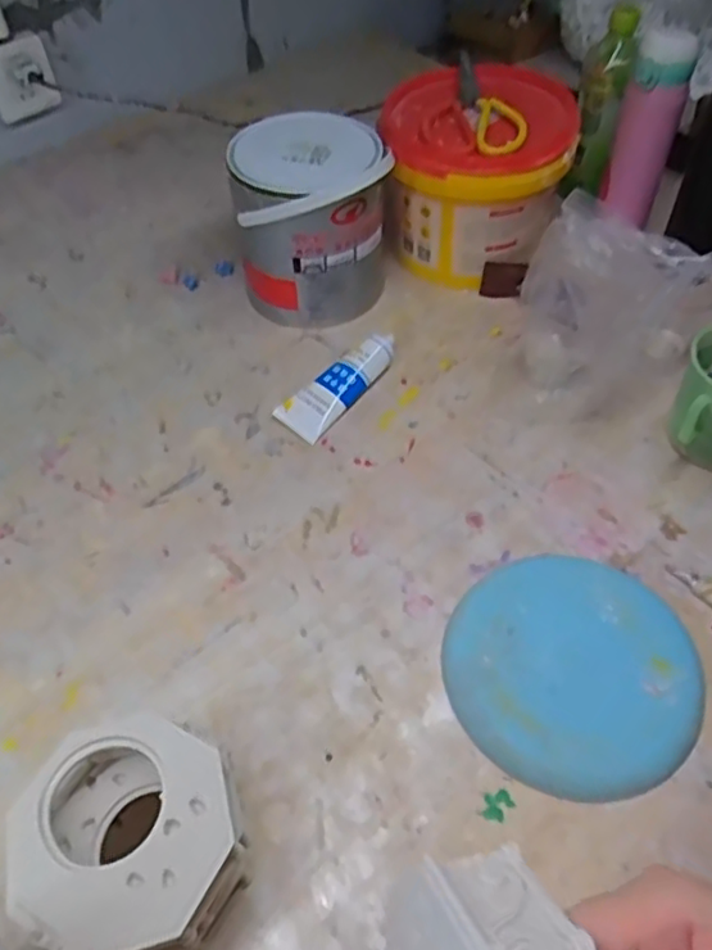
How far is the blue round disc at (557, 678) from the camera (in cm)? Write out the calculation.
Opposite edges: (441, 675), (704, 675)
Real span ≈ 19.5 cm
Span in pixels = 704 − 441 = 263 px
Focal length ≈ 730 px
Depth = focal length × real span / span in pixels = 730 × 19.5 / 263 = 54.1 cm
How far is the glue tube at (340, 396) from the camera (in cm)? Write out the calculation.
Opposite edges: (293, 431), (390, 334)
Real span ≈ 13.7 cm
Span in pixels = √((390 − 293)² + (431 − 334)²) = 137 px
Depth = focal length × real span / span in pixels = 730 × 13.7 / 137 = 73.0 cm
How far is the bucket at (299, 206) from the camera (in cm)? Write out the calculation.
Opposite edges: (309, 110), (309, 328)
Real span ≈ 23.1 cm
Span in pixels = 328 − 110 = 218 px
Depth = focal length × real span / span in pixels = 730 × 23.1 / 218 = 77.4 cm
